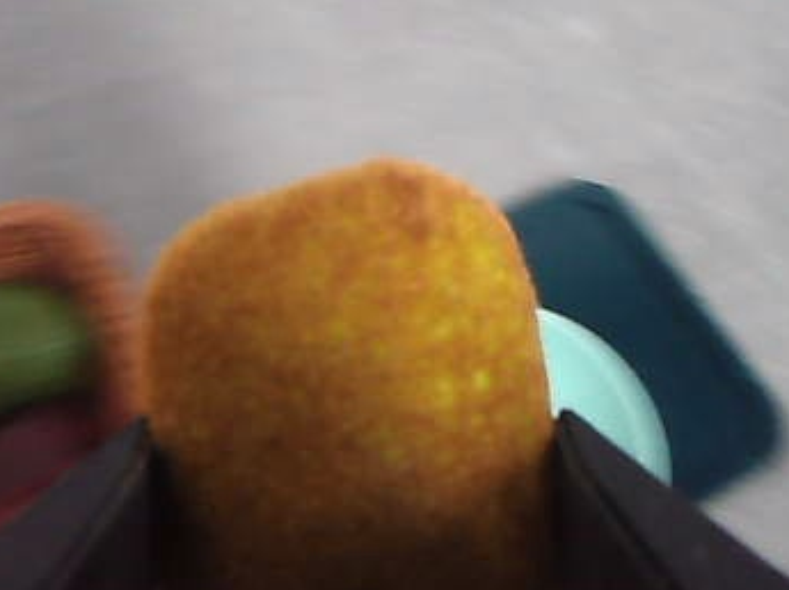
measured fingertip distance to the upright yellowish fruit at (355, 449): 19 mm
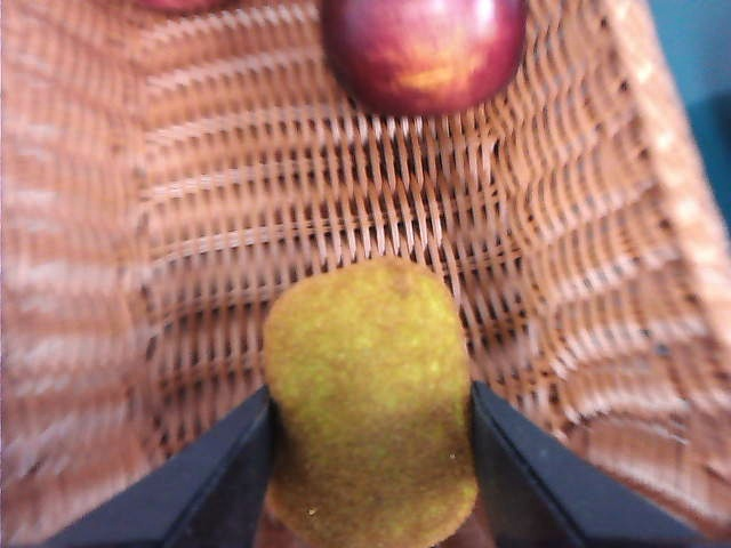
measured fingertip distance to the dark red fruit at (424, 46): 101 mm
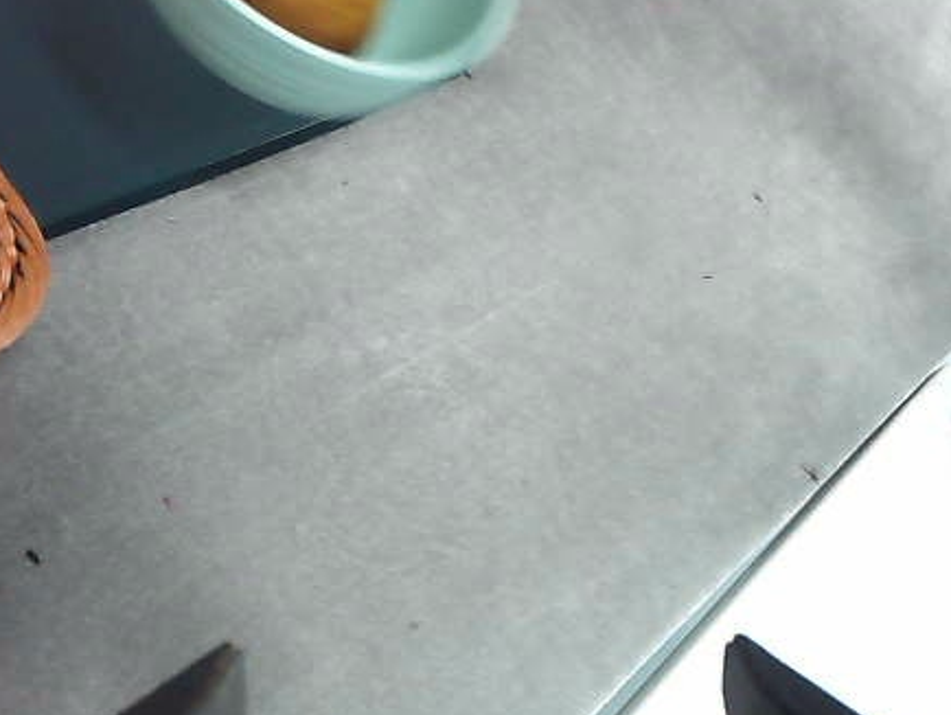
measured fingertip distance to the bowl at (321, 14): 342 mm
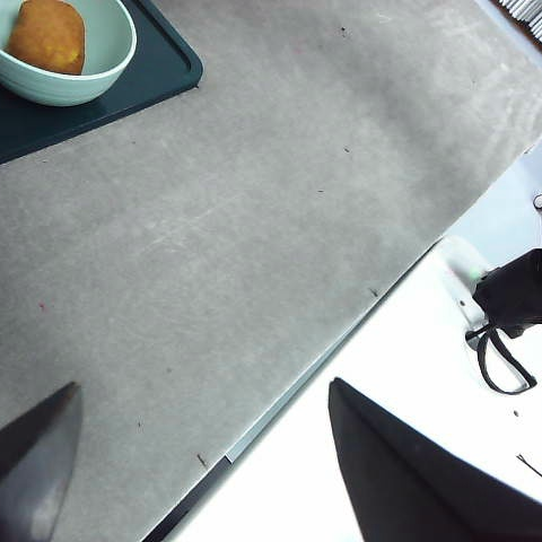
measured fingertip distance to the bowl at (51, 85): 296 mm
